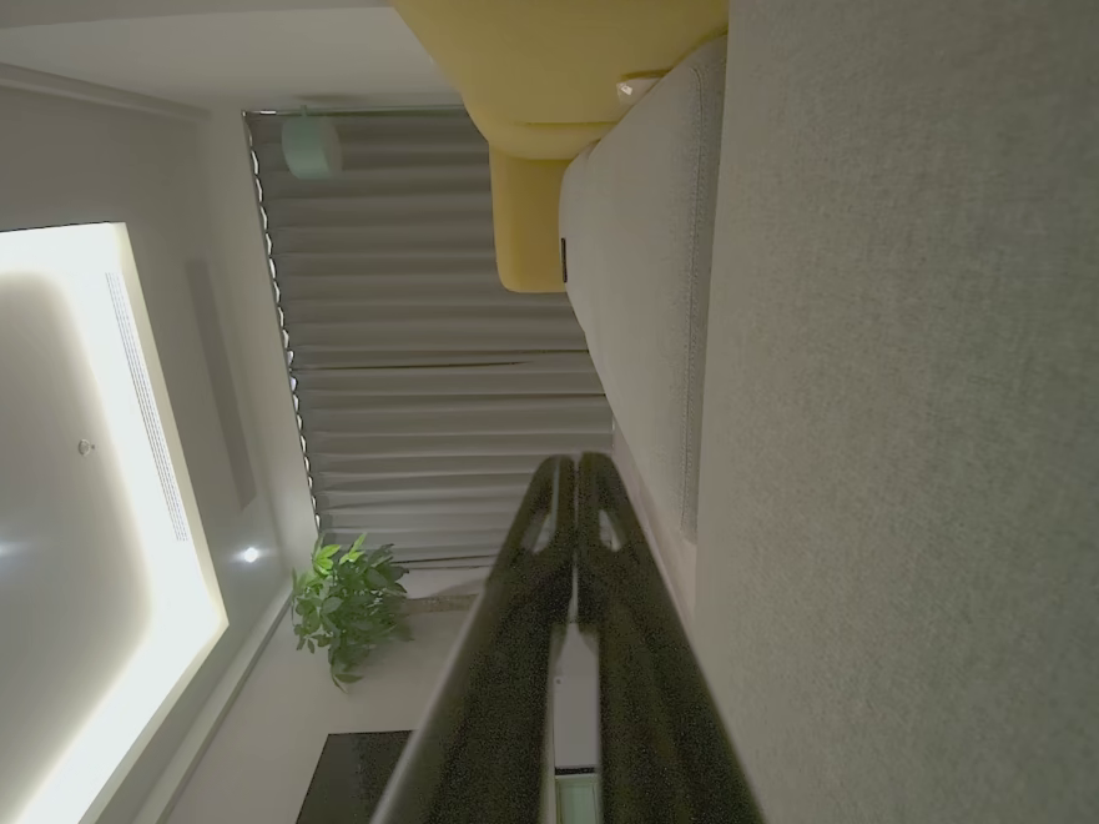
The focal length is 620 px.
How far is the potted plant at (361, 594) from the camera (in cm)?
354.4
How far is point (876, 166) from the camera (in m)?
0.20
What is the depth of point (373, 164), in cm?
365.1
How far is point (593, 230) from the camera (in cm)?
129.7
